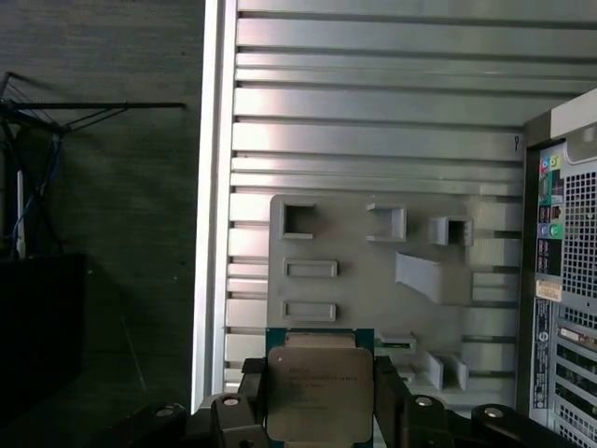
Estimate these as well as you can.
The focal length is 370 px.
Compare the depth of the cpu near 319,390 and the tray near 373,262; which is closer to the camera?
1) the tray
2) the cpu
2)
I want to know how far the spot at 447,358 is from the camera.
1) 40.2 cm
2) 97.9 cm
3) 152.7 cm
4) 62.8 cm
1)
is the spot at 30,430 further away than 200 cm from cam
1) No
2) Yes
1)
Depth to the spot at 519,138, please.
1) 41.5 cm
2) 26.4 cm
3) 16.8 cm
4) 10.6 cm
1)
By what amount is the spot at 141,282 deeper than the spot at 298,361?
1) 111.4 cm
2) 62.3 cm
1)
